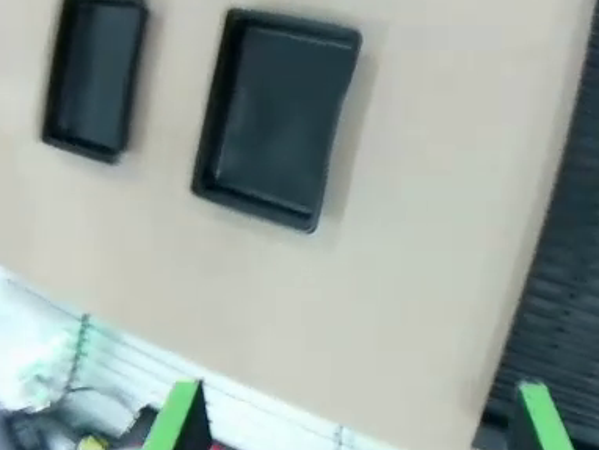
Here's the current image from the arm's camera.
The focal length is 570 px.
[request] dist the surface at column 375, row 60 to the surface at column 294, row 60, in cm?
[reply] 8.1
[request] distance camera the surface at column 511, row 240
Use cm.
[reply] 46.3
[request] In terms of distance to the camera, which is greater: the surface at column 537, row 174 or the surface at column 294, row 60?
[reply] surface at column 294, row 60
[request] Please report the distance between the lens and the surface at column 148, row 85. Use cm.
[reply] 59.4
